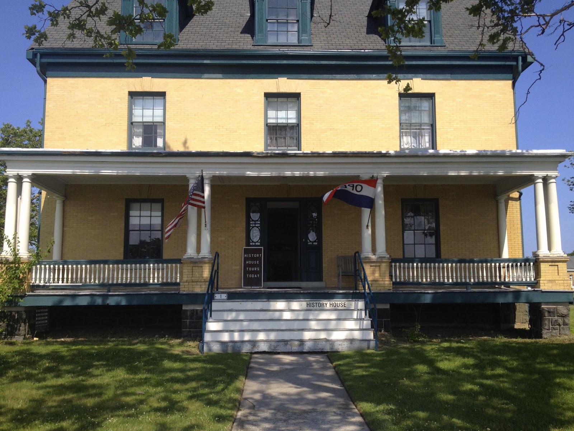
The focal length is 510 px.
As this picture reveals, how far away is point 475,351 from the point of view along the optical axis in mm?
9633

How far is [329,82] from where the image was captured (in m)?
15.2

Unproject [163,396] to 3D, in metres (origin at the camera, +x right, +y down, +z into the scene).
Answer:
(-1.71, 2.49, 7.00)

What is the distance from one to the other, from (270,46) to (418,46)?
4.46m

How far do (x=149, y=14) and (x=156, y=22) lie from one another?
25.5ft

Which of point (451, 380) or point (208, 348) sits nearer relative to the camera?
point (451, 380)

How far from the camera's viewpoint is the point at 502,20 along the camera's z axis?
9039mm

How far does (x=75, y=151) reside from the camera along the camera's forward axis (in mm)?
12414

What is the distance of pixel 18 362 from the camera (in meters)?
9.07

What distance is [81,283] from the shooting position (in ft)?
40.9

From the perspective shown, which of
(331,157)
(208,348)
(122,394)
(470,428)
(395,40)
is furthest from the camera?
(331,157)

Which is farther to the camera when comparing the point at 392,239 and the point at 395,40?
the point at 392,239

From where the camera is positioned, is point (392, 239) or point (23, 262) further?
point (392, 239)

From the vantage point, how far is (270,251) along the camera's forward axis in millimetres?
15234

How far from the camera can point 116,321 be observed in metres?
14.1

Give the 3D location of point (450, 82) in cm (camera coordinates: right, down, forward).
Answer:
(492, -401, 1528)

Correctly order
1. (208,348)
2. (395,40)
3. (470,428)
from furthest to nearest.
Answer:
(208,348) > (395,40) > (470,428)

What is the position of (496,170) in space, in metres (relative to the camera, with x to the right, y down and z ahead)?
(5.33, -1.15, 12.94)

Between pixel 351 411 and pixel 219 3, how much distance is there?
48.1 ft

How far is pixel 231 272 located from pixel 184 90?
18.1 feet

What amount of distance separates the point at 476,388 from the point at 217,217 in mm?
9186

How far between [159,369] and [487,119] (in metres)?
11.8

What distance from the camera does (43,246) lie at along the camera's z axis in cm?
1462
